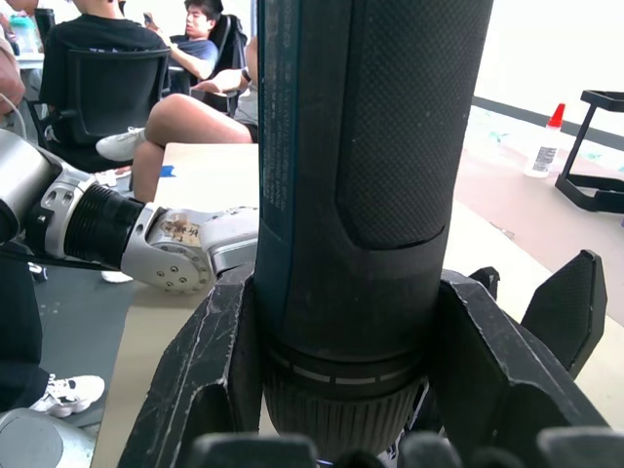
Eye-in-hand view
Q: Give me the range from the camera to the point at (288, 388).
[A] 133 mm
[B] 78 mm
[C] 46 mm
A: B
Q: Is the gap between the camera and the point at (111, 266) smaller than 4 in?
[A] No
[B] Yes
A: A
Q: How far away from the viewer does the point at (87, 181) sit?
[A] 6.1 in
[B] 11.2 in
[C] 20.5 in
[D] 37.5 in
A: B
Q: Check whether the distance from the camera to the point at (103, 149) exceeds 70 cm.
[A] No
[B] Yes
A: B
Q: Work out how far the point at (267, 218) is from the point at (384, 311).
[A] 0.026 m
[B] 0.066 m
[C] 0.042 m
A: A
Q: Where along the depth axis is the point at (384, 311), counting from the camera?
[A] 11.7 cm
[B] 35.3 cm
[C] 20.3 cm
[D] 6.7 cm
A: D
